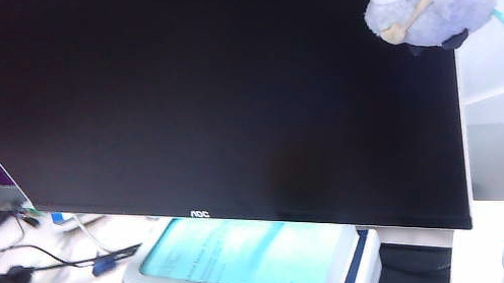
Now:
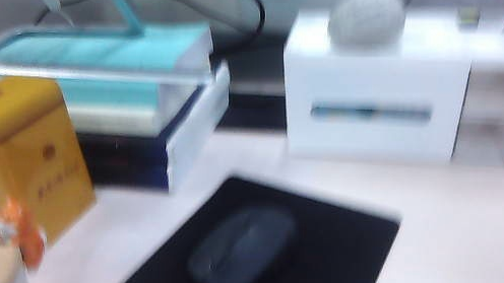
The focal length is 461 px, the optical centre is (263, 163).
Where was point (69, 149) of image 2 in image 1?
out of view
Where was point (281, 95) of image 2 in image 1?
[440, 252]
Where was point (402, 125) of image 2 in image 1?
out of view
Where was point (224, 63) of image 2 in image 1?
[371, 227]
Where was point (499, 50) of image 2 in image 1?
out of view
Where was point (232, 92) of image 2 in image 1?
[382, 246]
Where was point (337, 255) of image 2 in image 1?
out of view
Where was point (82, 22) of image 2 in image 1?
hidden
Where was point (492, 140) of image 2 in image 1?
out of view
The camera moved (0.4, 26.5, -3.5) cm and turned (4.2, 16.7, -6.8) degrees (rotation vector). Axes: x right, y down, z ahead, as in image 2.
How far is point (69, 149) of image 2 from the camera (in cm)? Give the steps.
Same point in image 1: out of view, so can't triangulate
Estimated depth: about 41.7 cm
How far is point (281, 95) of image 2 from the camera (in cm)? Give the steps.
Same point in image 1: (440, 252)
Lens distortion: small
Without the rotation = (440, 252) rotated by (-4.2, -16.7, 6.8) degrees = (287, 293)
Parallax in y = 293 - 95 = 198 px
Pixels from centre = 293 - 163 = 130 px
Depth = (focal length * move down - pixels from centre * move ahead) / parallax = (461 * 26.5 - 130 * (-3.5)) / 198 = (12216.5 - (-455)) / 198 = 12671.5 / 198 = 64.0 cm
